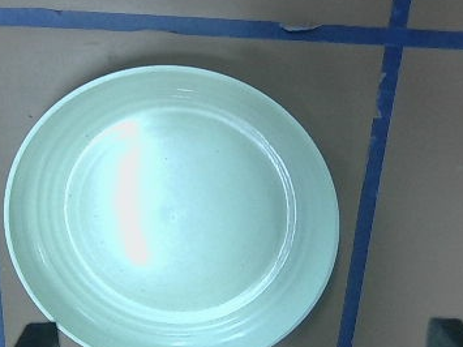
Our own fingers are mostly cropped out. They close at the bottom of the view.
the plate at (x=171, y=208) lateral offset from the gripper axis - Left: 33mm
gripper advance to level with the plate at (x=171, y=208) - 213mm
